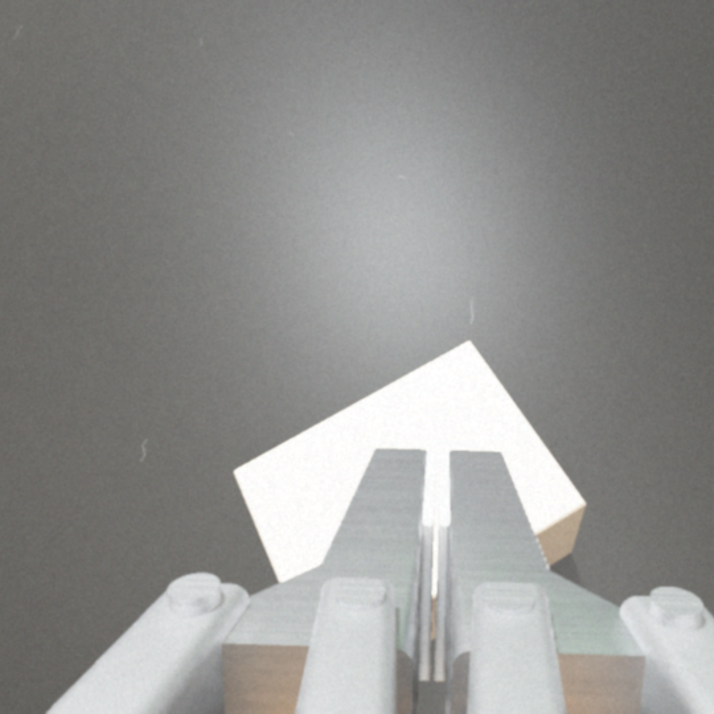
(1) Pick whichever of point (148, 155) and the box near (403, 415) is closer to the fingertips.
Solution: box near (403, 415)
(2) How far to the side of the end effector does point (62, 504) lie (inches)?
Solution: left by 6.6
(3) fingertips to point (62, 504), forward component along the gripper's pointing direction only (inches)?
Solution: 6.5
